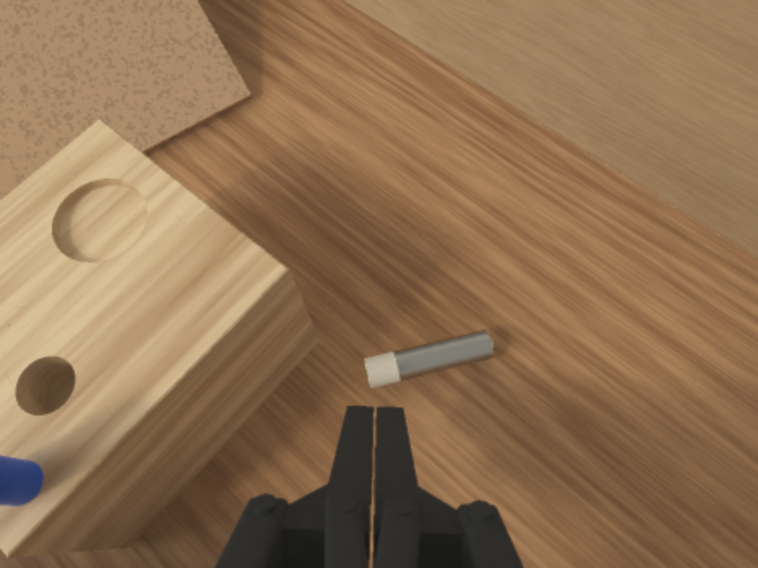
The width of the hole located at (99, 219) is 3 cm.
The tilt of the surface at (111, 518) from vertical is 0°.
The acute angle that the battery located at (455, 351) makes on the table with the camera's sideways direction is 14°.
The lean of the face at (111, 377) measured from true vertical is 90°.
